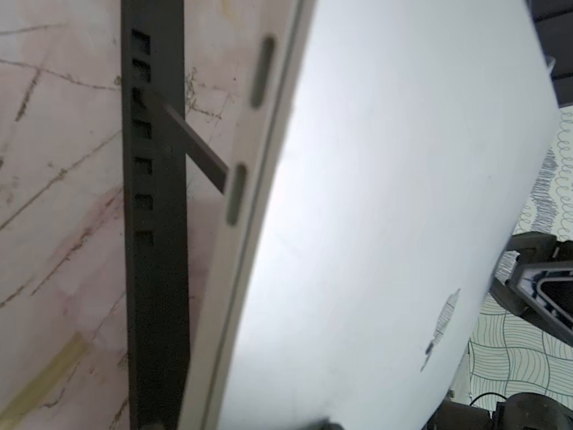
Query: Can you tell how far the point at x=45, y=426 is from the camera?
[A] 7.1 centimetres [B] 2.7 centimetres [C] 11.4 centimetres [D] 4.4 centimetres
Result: [C] 11.4 centimetres
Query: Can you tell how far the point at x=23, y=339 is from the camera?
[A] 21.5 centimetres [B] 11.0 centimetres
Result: [B] 11.0 centimetres
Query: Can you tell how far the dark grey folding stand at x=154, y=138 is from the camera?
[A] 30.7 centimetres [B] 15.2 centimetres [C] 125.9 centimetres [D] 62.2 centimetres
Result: [B] 15.2 centimetres
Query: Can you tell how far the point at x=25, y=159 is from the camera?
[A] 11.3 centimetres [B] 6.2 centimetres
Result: [A] 11.3 centimetres
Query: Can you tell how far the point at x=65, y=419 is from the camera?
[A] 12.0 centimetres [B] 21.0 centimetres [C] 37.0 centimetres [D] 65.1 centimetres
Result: [A] 12.0 centimetres
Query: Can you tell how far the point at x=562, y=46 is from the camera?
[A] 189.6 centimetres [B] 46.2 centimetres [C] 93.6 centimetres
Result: [B] 46.2 centimetres
